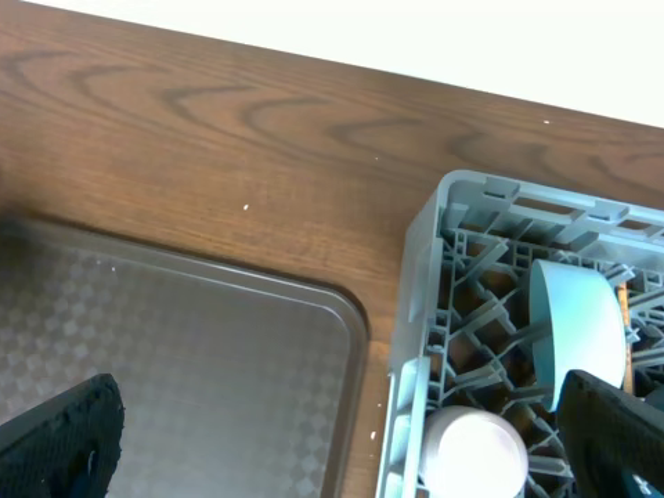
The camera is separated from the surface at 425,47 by five hundred seven millimetres.
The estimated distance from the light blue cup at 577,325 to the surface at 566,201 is one hundred twenty-six millimetres.
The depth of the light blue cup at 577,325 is three hundred four millimetres.
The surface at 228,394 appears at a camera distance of three hundred ninety-six millimetres.
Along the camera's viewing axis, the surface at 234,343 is four hundred thirteen millimetres out.
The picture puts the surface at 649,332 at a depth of four hundred twenty-seven millimetres.
